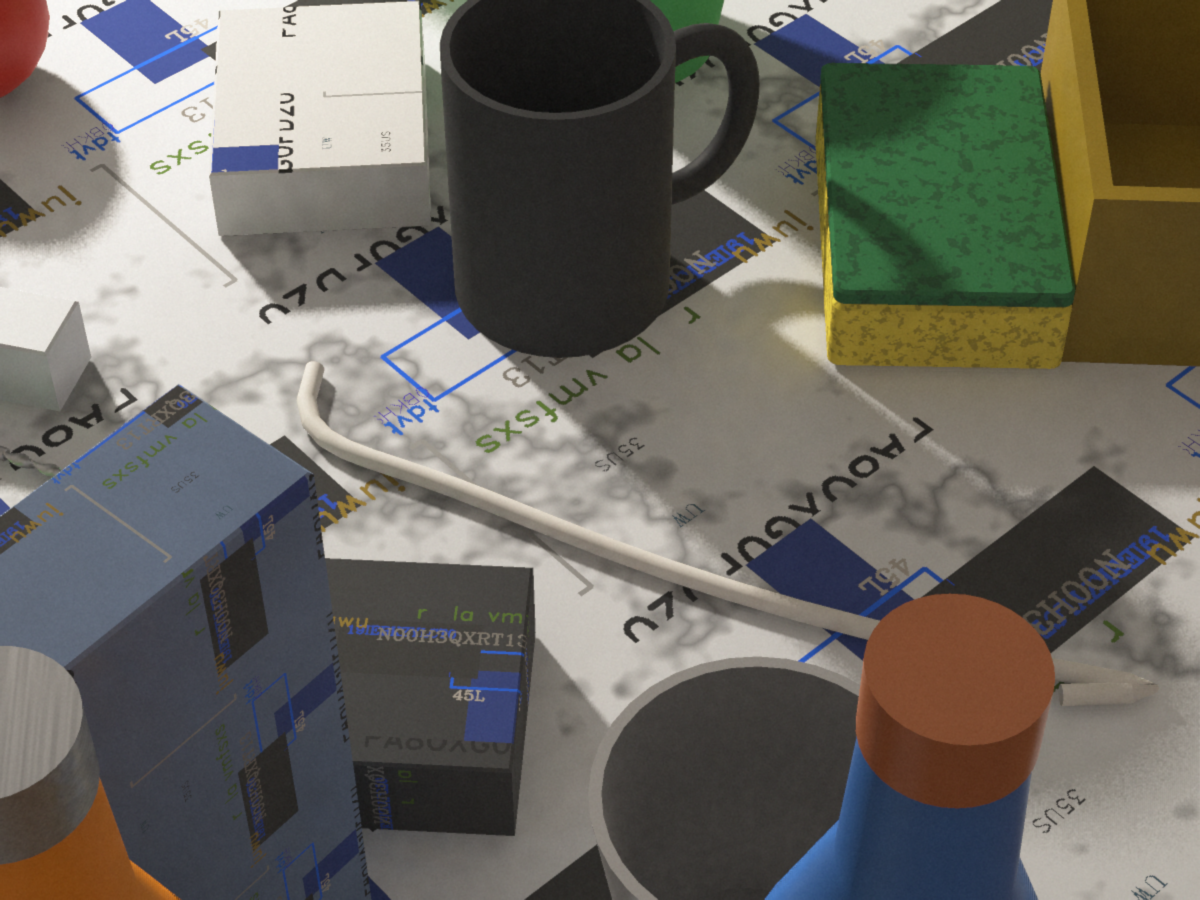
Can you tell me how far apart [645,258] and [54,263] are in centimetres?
19.8

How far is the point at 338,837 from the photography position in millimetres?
572

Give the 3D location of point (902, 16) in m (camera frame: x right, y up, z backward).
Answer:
(0.111, 0.159, -0.866)

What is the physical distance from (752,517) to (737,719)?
0.138 m

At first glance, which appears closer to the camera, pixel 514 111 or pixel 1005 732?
pixel 1005 732

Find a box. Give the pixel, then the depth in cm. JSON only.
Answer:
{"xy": [320, 119], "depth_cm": 78.4}

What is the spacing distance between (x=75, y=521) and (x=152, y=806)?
66 millimetres

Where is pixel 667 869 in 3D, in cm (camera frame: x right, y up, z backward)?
(1.7, -10.5, -59.2)

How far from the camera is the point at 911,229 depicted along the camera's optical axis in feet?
2.419

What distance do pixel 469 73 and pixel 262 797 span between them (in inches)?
10.91

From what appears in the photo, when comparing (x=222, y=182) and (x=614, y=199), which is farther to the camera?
(x=222, y=182)

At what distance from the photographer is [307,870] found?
1.863ft

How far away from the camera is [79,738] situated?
365 mm

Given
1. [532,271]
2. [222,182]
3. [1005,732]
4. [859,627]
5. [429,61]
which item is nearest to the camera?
[1005,732]

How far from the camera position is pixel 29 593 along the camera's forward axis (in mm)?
462

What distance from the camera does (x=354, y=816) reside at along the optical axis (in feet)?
1.881

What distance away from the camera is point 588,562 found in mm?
689

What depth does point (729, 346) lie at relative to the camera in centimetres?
75.0
